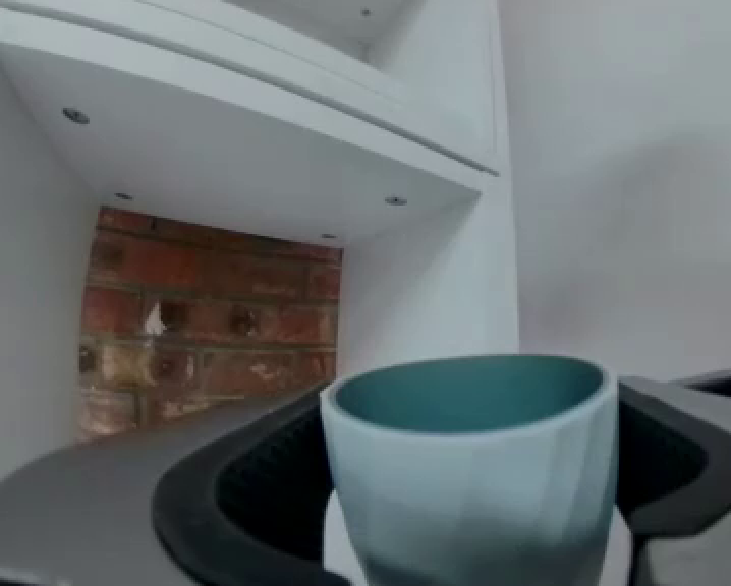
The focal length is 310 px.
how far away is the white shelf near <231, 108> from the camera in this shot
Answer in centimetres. 11.3 cm
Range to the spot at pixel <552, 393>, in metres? 0.096 m
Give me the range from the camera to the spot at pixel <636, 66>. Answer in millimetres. 290 mm
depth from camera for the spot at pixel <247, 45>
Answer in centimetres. 10.8 cm
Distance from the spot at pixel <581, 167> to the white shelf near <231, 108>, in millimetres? 525 mm
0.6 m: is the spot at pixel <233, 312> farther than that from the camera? no
